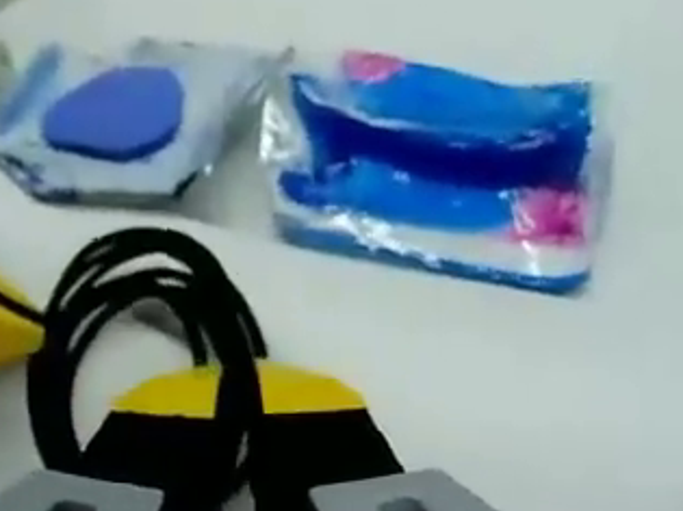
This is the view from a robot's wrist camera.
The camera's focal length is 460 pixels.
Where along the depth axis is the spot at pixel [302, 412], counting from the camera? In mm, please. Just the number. 87
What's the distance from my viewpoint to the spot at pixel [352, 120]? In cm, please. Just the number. 17.2
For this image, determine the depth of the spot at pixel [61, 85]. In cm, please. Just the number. 25.9
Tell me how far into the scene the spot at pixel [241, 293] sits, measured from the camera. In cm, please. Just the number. 16.8
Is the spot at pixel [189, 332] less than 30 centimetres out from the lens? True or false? True.
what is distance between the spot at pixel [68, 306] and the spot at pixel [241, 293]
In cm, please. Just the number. 6.9
